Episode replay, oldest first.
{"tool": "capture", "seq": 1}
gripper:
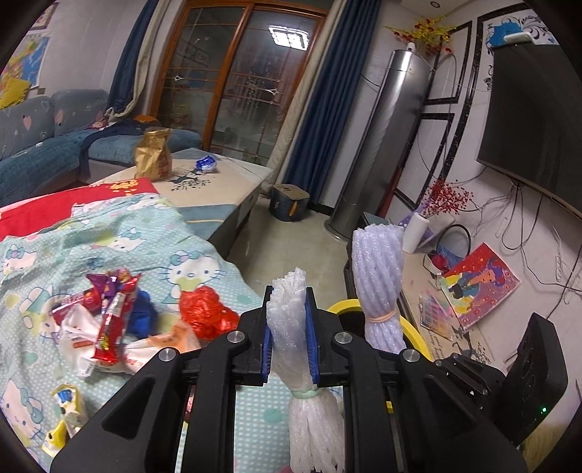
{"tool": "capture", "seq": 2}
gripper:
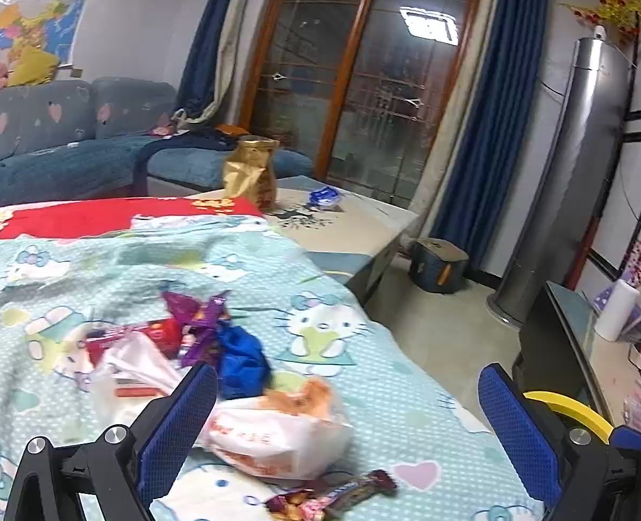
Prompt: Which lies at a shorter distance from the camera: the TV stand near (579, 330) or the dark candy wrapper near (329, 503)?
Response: dark candy wrapper

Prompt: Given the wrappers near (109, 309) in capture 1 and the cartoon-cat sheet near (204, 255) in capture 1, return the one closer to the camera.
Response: wrappers

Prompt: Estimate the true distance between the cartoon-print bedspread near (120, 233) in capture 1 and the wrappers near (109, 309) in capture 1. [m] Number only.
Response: 0.23

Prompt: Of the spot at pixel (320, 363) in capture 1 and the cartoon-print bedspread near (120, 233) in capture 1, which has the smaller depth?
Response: spot at pixel (320, 363) in capture 1

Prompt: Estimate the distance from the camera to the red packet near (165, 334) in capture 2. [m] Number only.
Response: 0.24

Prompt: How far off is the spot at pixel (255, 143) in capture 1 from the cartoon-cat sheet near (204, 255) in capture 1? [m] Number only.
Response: 2.20

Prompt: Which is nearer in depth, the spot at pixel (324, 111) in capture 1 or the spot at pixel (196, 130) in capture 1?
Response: spot at pixel (324, 111) in capture 1

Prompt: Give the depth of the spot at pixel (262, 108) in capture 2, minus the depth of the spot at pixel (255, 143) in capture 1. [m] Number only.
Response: 0.37

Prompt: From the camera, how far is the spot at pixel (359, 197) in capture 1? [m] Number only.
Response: 1.76

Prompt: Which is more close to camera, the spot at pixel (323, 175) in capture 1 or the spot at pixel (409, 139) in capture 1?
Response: spot at pixel (409, 139) in capture 1

